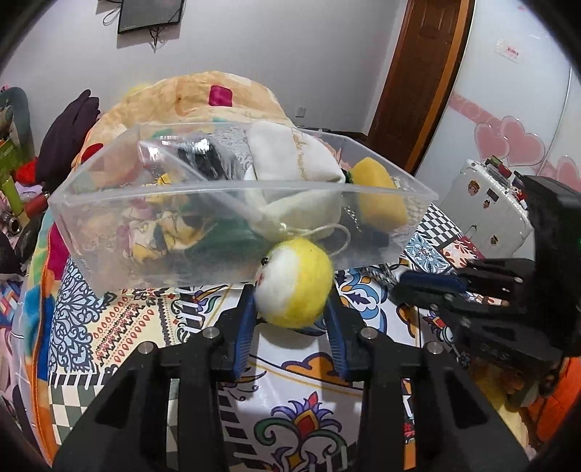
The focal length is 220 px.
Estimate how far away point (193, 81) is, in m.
0.578
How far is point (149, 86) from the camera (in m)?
0.531
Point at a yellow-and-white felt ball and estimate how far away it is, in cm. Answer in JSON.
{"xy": [297, 276], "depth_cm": 10.1}
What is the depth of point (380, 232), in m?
0.156
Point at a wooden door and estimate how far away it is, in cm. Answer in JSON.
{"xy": [417, 73], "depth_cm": 137.7}
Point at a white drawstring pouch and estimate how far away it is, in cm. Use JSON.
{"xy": [290, 163], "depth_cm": 16.4}
